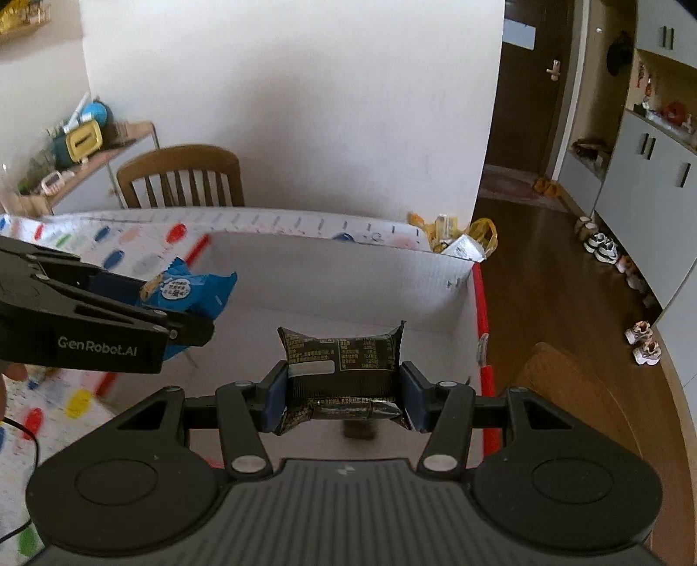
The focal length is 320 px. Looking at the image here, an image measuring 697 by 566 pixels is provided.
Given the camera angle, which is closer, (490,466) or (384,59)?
(490,466)

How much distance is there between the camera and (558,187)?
2.210 metres

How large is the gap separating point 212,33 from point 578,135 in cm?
262.9

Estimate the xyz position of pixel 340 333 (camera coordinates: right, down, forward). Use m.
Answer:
(-0.005, 0.045, 0.352)

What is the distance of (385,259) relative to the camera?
0.303 metres

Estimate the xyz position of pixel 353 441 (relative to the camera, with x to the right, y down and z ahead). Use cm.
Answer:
(0.7, 13.1, 26.6)

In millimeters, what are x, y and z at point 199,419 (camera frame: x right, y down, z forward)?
(-41, 37, 81)

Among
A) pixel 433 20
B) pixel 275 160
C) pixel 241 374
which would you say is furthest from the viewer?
pixel 275 160

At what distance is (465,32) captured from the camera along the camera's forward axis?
2.344ft

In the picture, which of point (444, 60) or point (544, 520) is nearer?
point (544, 520)

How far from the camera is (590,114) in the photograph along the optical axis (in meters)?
1.752

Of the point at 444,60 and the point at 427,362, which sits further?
the point at 444,60

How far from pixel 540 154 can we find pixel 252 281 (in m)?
2.857

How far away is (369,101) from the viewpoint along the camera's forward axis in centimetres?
93.7

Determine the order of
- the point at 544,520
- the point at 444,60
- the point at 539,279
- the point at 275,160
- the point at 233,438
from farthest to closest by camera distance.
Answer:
the point at 539,279, the point at 275,160, the point at 444,60, the point at 233,438, the point at 544,520

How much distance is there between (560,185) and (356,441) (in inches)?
112.08

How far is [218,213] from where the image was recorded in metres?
0.546

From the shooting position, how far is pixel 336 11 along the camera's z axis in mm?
726

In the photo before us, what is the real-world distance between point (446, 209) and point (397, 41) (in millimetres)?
651

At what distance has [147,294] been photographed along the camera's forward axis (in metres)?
0.175

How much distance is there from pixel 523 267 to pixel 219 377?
66.55 inches

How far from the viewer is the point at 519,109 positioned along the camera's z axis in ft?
6.660

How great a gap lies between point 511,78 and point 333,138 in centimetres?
190.6
